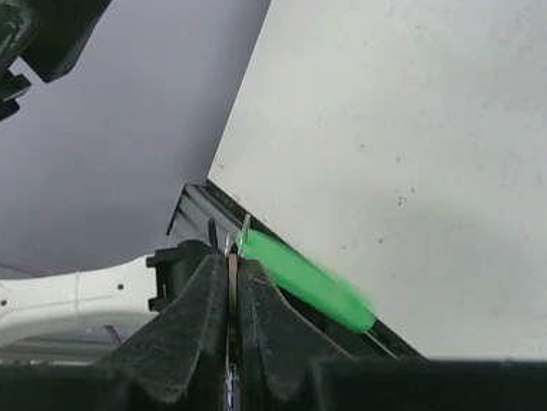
Let me know whether the bright green oval plastic tag at pixel (311, 279) is farther from the camera than 370 mm. True or false?
=> True.
what's the real distance the spot at pixel (163, 192) to the bright green oval plastic tag at pixel (311, 279)
=> Approximately 364 mm.
Is the camera more than 1900 mm away from the spot at pixel (43, 353)? True or false?
=> False.
How far off is the spot at pixel (10, 259) from whoever took this picture?
=> Approximately 789 mm.
